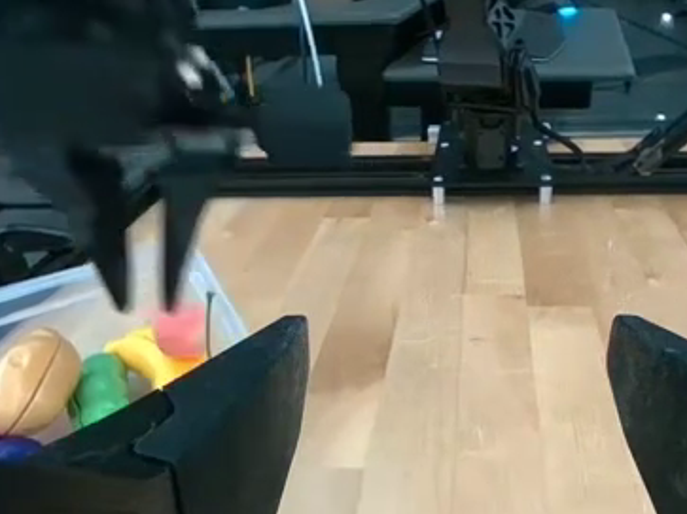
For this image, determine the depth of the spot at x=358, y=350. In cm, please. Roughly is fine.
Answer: About 41 cm.
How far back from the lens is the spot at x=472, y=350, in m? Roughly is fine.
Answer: About 0.40 m.
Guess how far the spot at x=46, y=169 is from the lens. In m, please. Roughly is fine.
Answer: About 0.25 m.
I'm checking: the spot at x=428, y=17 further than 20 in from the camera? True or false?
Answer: True.
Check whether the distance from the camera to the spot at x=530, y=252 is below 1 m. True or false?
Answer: True.
